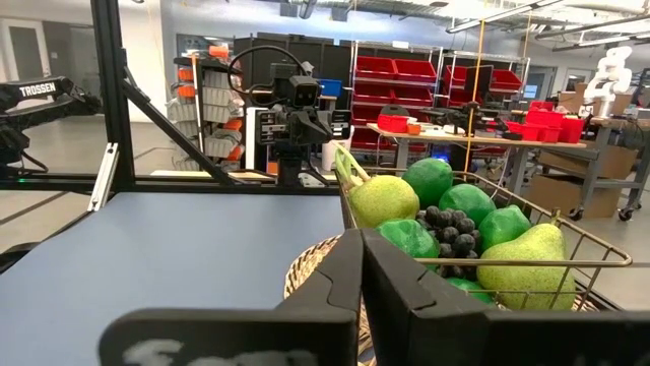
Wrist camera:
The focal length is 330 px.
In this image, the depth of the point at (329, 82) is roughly 11.7 ft.
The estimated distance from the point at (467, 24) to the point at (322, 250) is 16.4 ft.
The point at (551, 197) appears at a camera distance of 9.4 ft.
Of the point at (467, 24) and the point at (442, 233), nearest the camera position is the point at (442, 233).
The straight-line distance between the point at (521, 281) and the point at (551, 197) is 10.3 ft.
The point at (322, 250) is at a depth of 1.6 ft.
